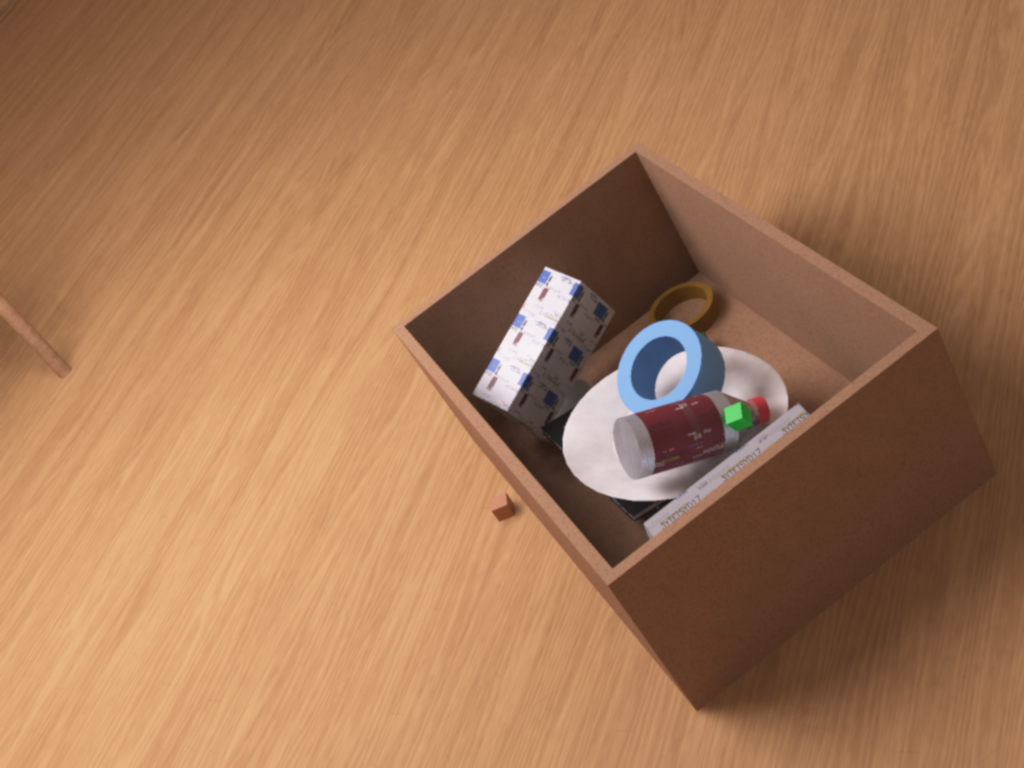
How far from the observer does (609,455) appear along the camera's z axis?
162.0cm

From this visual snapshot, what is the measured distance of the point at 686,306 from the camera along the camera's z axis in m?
1.930

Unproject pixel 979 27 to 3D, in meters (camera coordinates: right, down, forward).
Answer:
(0.672, -0.513, 2.061)

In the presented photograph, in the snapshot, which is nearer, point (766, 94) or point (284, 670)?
point (284, 670)

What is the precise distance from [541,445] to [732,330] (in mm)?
289

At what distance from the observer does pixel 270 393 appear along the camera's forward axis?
2.279m

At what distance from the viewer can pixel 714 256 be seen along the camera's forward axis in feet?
6.054

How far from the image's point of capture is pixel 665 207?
189.6 cm

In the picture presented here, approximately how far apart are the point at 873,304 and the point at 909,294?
0.333 m

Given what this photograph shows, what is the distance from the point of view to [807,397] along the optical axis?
170.3cm

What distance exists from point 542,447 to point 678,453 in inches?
15.36

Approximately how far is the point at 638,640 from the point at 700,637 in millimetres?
156

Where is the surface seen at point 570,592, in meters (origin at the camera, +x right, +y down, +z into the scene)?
(0.068, 0.243, 1.669)

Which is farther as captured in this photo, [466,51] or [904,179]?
[466,51]

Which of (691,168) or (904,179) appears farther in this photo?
(691,168)

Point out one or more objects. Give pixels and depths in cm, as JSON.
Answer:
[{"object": "bottle", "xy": [681, 433], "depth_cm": 150.0}]

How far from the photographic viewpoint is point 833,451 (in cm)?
138.4

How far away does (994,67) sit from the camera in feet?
6.495
